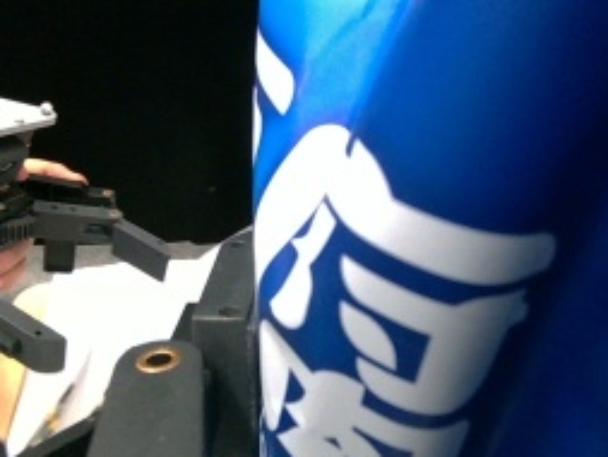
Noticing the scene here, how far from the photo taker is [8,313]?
9.23 inches

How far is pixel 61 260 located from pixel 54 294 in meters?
0.128

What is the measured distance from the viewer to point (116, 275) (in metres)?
0.442

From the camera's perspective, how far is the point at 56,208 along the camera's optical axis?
29.8 centimetres

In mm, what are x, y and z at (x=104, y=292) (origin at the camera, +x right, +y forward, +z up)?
(-163, 428, -52)

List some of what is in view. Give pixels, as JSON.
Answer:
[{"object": "pouch", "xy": [525, 244]}]

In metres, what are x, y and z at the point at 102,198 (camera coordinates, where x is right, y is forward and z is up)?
(-0.123, 0.320, 0.018)

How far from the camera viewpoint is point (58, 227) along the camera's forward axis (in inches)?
11.72

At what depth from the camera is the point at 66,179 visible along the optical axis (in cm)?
31.8

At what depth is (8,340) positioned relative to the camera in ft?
0.759

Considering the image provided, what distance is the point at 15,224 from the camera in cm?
28.4

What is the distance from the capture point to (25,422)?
0.337 metres
